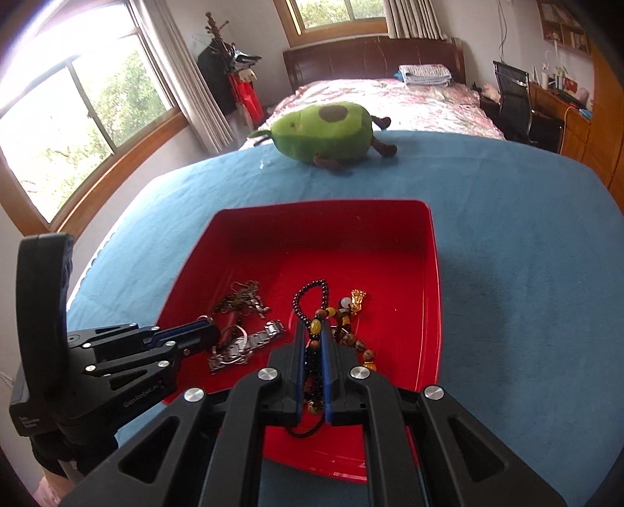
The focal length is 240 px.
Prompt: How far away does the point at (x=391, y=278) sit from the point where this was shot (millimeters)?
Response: 242 mm, roughly.

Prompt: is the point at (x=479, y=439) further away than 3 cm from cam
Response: yes

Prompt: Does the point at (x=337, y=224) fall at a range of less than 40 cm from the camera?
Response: yes

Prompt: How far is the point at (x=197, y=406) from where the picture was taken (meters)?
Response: Its depth is about 0.059 m.

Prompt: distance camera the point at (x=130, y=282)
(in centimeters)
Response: Somewhere near 37.5 cm.

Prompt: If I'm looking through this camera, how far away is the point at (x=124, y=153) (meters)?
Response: Maybe 1.124 m.

